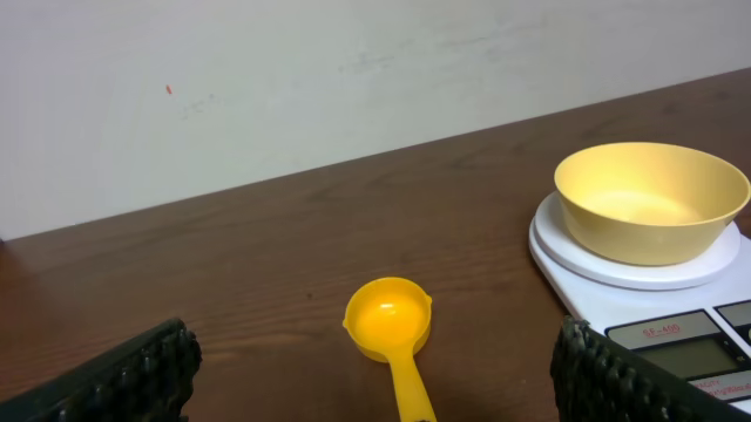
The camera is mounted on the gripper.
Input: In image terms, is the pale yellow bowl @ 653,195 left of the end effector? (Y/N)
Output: N.
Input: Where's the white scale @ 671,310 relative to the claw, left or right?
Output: Right.
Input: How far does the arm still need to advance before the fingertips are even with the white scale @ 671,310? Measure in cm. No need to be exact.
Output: Around 13 centimetres.
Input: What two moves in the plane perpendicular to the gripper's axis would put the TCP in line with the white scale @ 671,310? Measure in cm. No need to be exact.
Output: The sideways and vertical offset from the gripper's axis to the white scale @ 671,310 is 19 centimetres right and 10 centimetres down.
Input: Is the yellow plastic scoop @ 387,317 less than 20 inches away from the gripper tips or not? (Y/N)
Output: Y.
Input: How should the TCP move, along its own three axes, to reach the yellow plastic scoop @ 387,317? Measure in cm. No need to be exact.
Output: 1 centimetre to the right, 14 centimetres down, 17 centimetres forward.
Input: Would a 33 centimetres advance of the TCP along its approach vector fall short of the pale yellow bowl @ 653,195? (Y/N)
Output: N.
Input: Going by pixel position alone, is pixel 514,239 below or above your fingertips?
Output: Pixel 514,239 appears above the fingertips in the 2D image.
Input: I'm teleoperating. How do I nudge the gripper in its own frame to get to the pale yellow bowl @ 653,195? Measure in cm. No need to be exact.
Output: The TCP reaches the pale yellow bowl @ 653,195 after a tool-frame translation of 23 centimetres right, 5 centimetres down and 22 centimetres forward.
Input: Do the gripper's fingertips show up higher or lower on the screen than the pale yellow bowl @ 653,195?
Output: In the shot, the gripper's fingertips appear lower than the pale yellow bowl @ 653,195.
